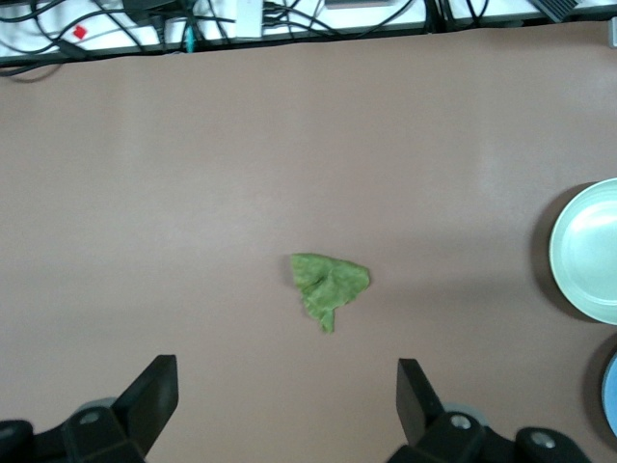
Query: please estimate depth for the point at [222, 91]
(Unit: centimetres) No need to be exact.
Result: 54 centimetres
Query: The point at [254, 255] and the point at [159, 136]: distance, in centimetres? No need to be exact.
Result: 22 centimetres
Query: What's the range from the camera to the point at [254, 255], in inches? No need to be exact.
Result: 21 inches
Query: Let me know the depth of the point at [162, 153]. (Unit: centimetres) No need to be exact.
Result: 55 centimetres
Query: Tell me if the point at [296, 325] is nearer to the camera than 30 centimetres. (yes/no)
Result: No
